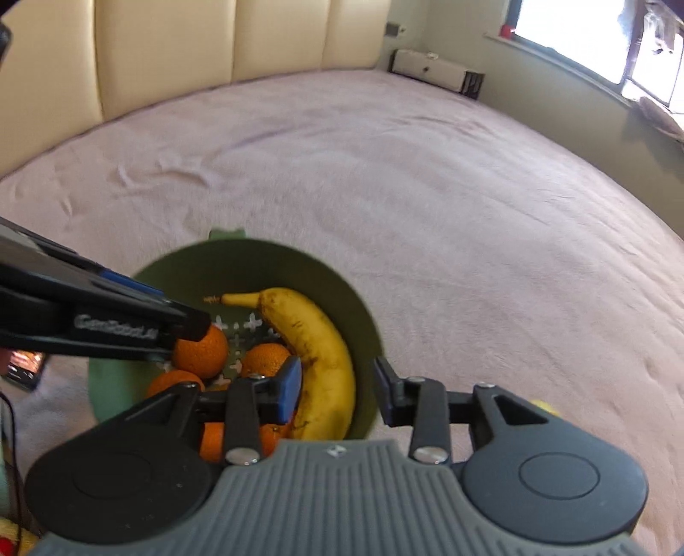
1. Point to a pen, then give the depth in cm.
not in frame
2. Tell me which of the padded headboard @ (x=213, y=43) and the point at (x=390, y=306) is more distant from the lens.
padded headboard @ (x=213, y=43)
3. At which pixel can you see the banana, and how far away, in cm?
(x=316, y=341), 22.4 cm
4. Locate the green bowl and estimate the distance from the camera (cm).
(x=255, y=270), 25.9 cm
